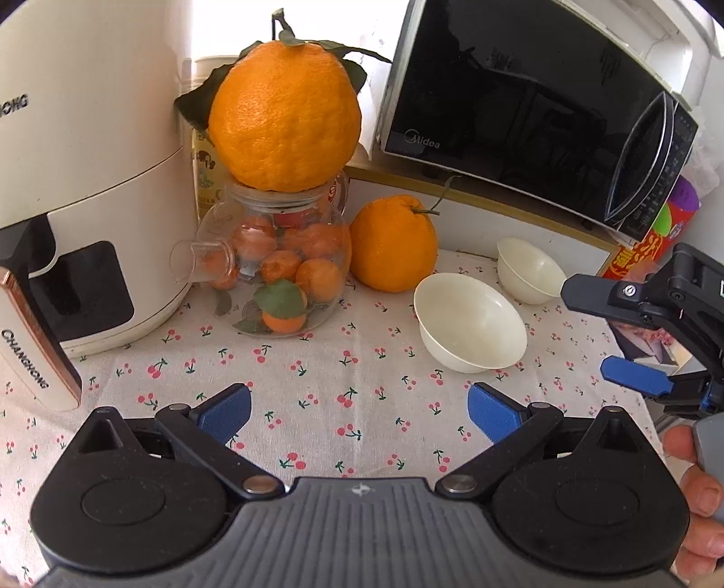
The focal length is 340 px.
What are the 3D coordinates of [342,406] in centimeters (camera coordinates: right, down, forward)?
(-1.2, 7.5, 24.6)

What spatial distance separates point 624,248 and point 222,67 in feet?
2.618

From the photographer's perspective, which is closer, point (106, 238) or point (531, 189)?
point (106, 238)

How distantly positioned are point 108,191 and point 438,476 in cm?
29.1

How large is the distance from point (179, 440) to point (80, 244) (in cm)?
16.6

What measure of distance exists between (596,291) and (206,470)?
155 mm

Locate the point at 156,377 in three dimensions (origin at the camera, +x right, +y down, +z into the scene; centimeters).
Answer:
(-15.6, 5.5, 22.2)

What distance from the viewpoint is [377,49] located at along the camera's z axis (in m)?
0.301

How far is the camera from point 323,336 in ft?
0.945

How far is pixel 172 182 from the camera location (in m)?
0.196

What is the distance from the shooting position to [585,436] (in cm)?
7.0

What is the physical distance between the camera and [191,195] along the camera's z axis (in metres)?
0.235

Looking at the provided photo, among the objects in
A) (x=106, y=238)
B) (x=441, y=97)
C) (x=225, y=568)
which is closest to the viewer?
(x=225, y=568)

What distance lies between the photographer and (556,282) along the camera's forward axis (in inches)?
15.60

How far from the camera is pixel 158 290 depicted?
8.82 inches

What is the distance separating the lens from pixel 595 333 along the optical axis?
0.392 m

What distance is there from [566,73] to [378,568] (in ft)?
1.398

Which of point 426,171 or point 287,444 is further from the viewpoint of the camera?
point 426,171

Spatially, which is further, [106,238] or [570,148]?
[570,148]

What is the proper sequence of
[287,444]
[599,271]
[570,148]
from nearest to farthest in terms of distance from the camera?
[287,444]
[570,148]
[599,271]

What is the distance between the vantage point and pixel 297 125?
153 millimetres

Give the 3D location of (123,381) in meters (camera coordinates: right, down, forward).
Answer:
(-0.184, 0.058, 0.211)

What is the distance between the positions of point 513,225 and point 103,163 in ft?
1.563
